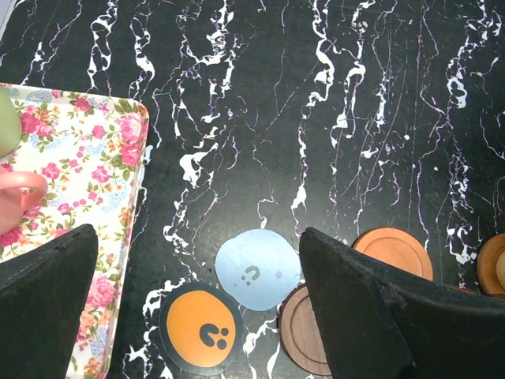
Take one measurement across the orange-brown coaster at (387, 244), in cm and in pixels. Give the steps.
Real size ≈ 7.8 cm
Edges: (362, 234), (430, 261)
Size in pixels = √((430 − 362)² + (261 − 234)²) = 73 px
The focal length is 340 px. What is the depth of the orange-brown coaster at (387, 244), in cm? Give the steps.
Distance = focal length × real size / size in pixels = 340 × 7.8 / 73 = 36.3 cm
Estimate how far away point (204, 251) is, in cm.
36.1
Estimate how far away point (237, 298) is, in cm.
35.0
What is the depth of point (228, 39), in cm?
42.3
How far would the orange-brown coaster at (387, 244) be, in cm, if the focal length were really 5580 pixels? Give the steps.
Distance = focal length × real size / size in pixels = 5580 × 7.8 / 73 = 596.2 cm
